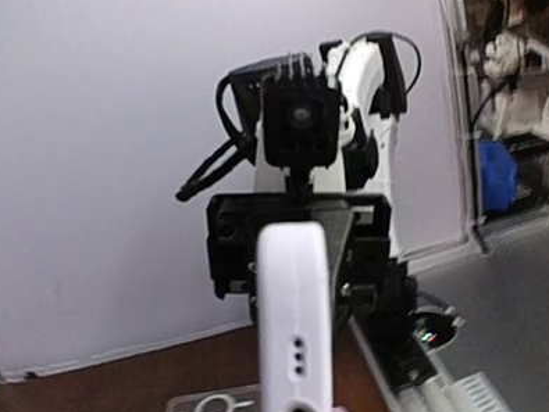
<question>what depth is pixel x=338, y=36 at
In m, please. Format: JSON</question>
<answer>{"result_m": 0.699}</answer>
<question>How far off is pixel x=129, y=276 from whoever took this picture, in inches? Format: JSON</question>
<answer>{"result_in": 31.4}</answer>
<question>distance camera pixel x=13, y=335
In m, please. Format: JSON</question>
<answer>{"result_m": 0.813}</answer>
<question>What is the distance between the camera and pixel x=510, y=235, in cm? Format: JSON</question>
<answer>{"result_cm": 83.7}</answer>
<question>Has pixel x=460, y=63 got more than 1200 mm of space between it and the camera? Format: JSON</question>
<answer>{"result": false}</answer>
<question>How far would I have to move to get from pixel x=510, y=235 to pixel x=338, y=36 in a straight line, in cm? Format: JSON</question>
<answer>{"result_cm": 50.4}</answer>
